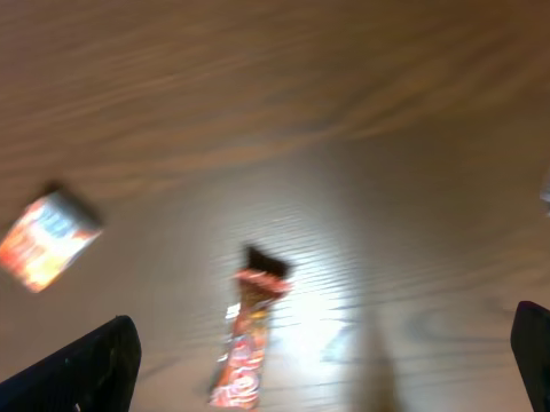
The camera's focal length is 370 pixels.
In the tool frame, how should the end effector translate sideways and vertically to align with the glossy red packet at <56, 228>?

left by 8.8 inches, down by 3.1 inches

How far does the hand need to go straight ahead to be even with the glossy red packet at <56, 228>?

8.1 inches

